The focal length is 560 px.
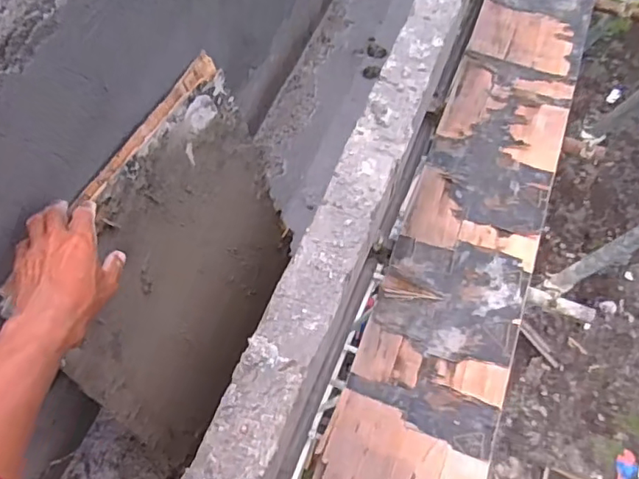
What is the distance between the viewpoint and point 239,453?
0.724 m

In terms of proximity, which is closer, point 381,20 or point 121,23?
point 121,23

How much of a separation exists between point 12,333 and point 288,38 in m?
1.007

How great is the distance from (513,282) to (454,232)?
0.726ft

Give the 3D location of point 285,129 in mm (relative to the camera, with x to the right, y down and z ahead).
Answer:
(-82, -260, 1342)

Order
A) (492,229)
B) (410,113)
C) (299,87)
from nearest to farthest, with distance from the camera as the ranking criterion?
1. (410,113)
2. (299,87)
3. (492,229)

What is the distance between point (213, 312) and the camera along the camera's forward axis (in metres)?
0.915

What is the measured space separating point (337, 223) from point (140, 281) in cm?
32.0

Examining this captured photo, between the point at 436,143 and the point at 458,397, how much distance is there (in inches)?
32.43

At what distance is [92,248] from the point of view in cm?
54.6

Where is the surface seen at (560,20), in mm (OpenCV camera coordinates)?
(868, -787, 2122)

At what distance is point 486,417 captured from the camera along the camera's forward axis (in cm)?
139.9

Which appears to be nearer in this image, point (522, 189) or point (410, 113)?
point (410, 113)

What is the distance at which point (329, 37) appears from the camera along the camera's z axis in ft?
4.875

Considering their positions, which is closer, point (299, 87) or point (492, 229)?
point (299, 87)

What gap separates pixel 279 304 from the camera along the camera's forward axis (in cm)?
82.5

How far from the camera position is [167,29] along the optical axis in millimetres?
742

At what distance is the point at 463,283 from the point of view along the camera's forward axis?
1.611m

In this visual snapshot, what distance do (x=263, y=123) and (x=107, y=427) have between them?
0.753 m

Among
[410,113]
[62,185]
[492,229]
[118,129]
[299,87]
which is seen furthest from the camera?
[492,229]

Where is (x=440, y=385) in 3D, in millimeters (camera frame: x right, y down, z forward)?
(313, 381, 1456)

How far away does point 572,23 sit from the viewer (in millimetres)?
2173

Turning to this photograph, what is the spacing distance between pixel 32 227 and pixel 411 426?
1.099 meters
